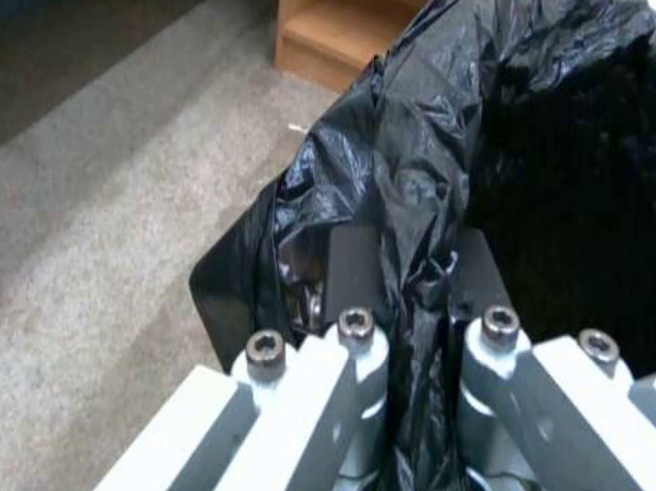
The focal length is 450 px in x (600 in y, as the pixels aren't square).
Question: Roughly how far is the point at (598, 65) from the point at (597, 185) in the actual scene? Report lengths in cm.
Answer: About 4.5 cm.

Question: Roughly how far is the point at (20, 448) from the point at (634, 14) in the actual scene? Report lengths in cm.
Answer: About 49.5 cm.

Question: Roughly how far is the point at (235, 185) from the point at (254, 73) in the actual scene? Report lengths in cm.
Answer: About 25.3 cm.

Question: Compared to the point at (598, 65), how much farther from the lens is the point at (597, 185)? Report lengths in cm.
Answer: About 2.8 cm.

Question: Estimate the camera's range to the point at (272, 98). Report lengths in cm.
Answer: About 79.7 cm.

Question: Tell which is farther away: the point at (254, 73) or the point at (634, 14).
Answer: The point at (254, 73).

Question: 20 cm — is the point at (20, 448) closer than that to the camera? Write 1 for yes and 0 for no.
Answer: 0

